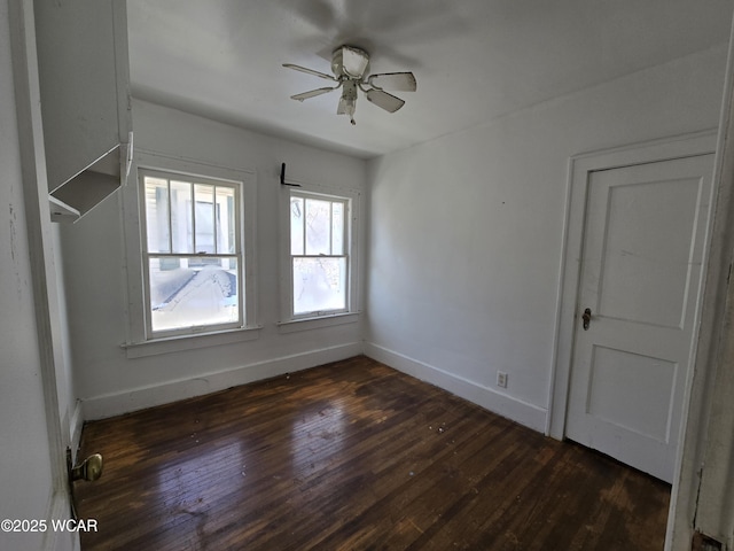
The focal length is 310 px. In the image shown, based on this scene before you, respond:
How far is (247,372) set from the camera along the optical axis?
3109 millimetres

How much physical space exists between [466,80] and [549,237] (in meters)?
1.25

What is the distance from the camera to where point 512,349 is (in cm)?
256

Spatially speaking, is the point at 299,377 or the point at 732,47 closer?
the point at 732,47

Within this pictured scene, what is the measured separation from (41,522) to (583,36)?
2.54 m

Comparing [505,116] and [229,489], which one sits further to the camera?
[505,116]

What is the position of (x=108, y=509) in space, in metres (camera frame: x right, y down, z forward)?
(-1.37, 1.23, 1.63)

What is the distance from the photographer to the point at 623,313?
2.01m

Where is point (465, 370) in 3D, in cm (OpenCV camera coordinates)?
(92, 89, 290)

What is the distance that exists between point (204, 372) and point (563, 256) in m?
3.17

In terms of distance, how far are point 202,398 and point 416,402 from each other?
6.38 feet

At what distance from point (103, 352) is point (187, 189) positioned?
1.47 meters

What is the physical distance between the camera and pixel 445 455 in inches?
83.2

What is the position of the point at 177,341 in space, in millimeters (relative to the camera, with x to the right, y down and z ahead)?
(-1671, 581, 2723)

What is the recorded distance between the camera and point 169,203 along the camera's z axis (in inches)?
104

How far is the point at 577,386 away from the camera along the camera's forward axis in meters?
2.21

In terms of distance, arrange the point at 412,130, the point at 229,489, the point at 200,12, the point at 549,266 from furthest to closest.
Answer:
the point at 412,130
the point at 549,266
the point at 229,489
the point at 200,12

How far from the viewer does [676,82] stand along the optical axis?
1.75 metres

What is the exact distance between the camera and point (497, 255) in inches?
103

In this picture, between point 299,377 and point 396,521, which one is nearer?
point 396,521

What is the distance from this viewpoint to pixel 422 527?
1.57 m

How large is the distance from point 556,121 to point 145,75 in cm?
284

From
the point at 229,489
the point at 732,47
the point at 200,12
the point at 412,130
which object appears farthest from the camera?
the point at 412,130
